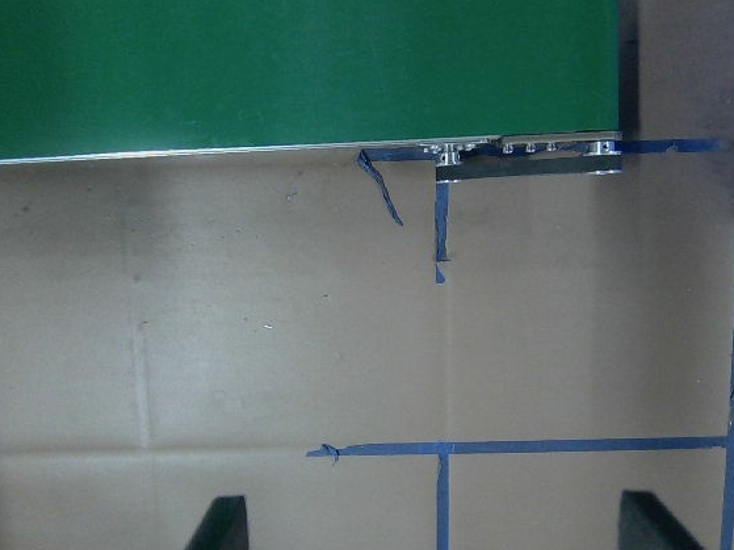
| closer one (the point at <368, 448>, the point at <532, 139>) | The point at <532, 139>. |
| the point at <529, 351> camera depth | 0.488 meters. |
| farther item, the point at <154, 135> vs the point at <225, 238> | The point at <225, 238>. |
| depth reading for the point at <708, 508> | 0.496 meters. |
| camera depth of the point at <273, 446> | 0.507 meters. |
